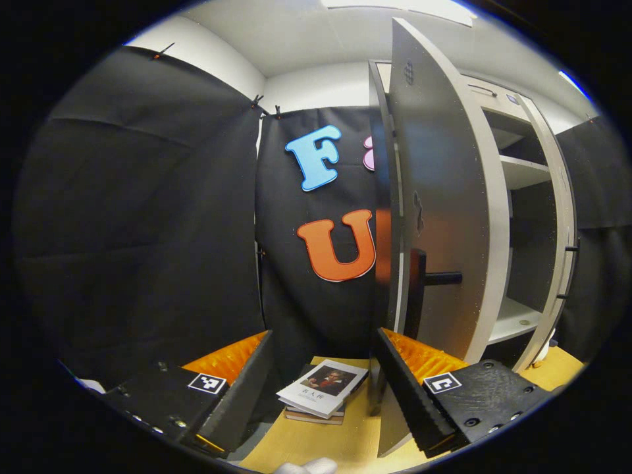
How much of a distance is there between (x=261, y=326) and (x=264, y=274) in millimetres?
307

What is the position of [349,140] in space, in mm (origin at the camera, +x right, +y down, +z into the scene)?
(150, -513, 882)

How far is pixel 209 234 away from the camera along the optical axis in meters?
0.691

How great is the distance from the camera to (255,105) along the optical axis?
2.697 ft

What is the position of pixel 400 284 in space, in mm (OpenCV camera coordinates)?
(139, 88, 320)

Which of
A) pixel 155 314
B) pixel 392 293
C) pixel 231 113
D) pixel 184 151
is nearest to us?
pixel 392 293

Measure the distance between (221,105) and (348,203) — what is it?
2.435 ft

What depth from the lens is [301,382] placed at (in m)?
0.500

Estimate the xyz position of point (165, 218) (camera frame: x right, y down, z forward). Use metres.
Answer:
(-0.465, -0.067, 0.527)

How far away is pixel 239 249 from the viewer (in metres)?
0.838

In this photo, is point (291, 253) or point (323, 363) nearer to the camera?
point (323, 363)

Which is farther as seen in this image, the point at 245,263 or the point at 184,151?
the point at 245,263

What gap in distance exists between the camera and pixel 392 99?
0.306m

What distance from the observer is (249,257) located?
88.6 centimetres

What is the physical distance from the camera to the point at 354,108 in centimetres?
87.3

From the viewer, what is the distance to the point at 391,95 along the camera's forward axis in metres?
0.310

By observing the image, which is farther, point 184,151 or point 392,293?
point 184,151

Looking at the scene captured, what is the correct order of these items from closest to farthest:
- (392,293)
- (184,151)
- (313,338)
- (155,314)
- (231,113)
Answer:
(392,293) → (155,314) → (184,151) → (231,113) → (313,338)

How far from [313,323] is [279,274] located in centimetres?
31.1

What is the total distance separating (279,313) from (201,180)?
748mm

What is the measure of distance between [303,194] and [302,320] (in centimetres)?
66.5

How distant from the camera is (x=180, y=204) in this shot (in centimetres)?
57.4

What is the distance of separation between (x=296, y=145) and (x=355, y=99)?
0.585m
